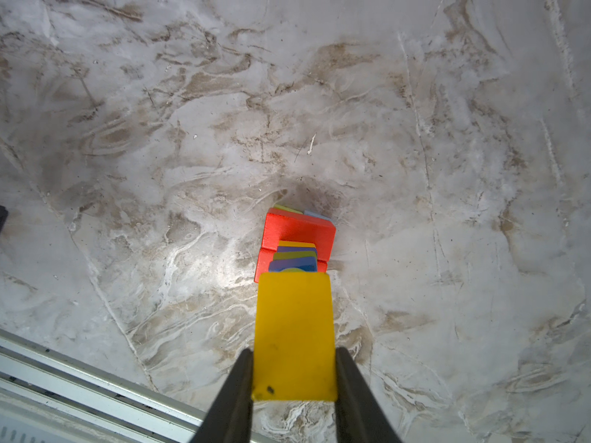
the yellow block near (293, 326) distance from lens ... 9 cm
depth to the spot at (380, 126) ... 24 cm
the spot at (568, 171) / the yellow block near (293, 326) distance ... 33 cm
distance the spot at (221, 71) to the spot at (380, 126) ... 15 cm
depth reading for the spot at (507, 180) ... 25 cm
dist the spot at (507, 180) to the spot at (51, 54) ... 44 cm
